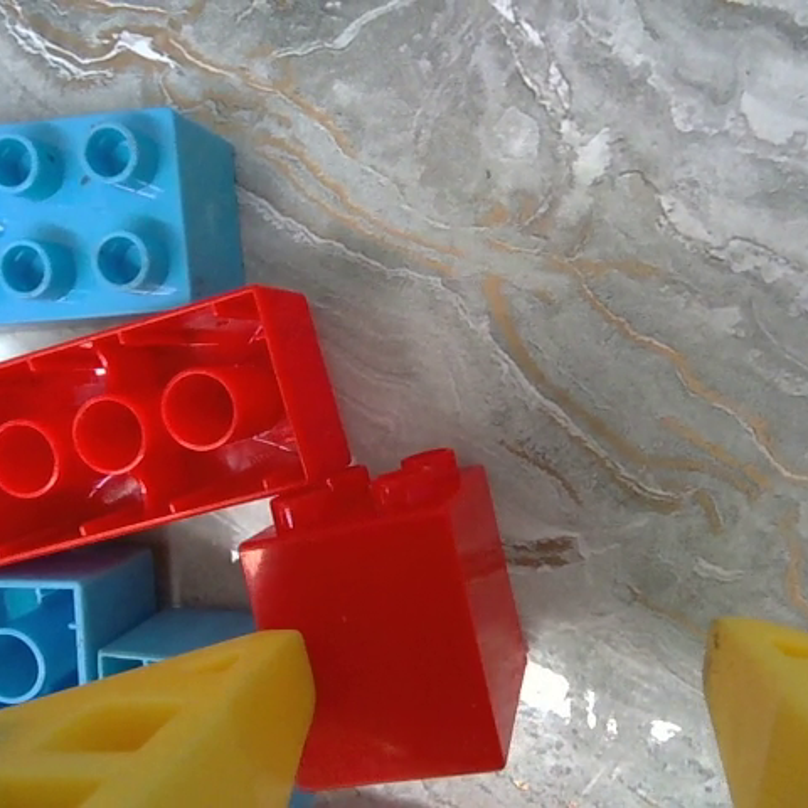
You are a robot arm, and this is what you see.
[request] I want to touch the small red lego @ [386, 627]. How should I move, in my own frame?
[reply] 1.6 centimetres to the left / 0.5 centimetres up / 0.0 centimetres back
